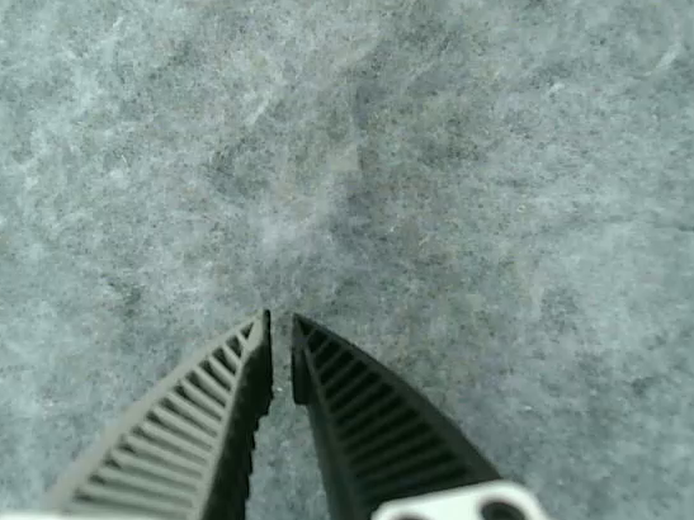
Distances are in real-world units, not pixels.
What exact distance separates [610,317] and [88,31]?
156 mm

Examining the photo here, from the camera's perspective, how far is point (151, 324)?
0.14 metres

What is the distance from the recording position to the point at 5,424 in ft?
0.44

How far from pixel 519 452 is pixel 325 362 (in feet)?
0.18

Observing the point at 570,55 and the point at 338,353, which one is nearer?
the point at 338,353

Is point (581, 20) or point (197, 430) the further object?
point (581, 20)

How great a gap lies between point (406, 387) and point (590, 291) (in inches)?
2.58

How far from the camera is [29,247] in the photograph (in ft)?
0.47

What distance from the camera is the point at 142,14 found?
157mm

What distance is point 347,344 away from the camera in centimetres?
11.7

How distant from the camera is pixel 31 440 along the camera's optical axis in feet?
0.44

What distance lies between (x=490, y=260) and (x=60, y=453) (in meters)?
0.11

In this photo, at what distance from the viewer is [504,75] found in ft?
0.51

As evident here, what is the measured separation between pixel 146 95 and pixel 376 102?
2.41 inches

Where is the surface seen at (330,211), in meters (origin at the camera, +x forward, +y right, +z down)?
(0.147, -0.004, -0.013)

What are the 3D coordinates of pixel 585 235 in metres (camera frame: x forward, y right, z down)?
(0.147, 0.061, -0.006)

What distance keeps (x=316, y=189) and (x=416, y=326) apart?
0.04 metres

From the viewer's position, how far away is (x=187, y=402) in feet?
0.33

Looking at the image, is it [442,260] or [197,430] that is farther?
[442,260]

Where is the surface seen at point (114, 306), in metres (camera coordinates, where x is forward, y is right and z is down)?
(0.140, -0.057, 0.011)

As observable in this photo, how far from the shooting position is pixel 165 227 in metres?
0.14
